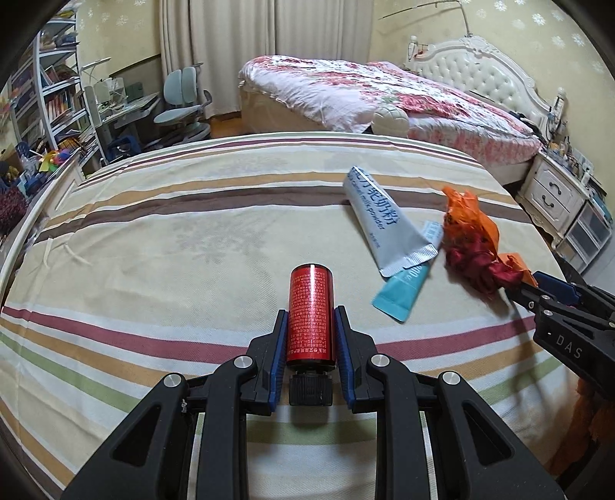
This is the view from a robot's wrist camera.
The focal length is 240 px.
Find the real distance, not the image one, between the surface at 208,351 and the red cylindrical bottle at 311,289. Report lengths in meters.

Somewhere around 0.069 m.

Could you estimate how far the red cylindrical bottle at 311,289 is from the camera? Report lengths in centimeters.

The red cylindrical bottle at 311,289 sits about 11.5 cm away.

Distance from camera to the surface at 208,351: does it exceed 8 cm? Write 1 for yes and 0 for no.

1

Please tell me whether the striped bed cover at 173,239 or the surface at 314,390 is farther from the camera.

My answer is the striped bed cover at 173,239.

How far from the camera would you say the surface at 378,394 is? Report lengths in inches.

Depth: 2.6 in.

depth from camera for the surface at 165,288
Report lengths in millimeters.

142 mm.

